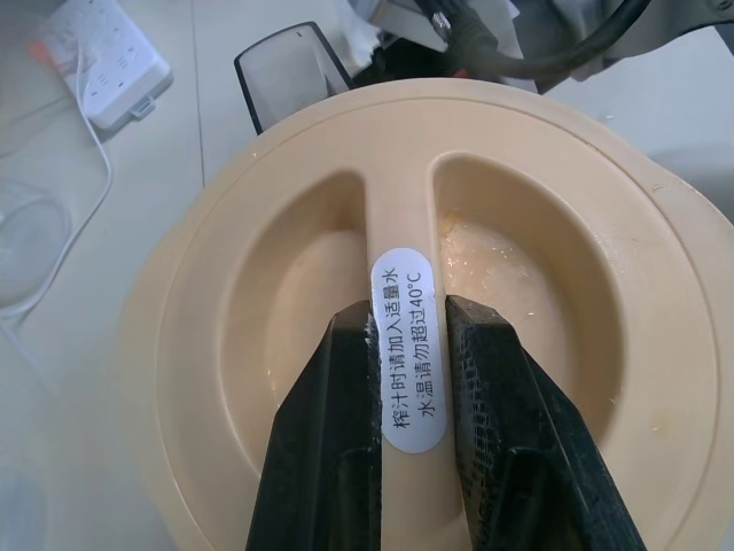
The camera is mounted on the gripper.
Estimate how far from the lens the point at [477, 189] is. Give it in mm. Looks like 112 millimeters.
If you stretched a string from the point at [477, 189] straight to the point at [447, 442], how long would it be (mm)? 61 millimeters
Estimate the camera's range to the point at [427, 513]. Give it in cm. About 8.0 centimeters.
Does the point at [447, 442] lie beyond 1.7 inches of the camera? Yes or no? yes
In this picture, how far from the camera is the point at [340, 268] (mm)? I'd say 120 millimeters.
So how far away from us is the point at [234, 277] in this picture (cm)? It's 10.8 centimeters away.
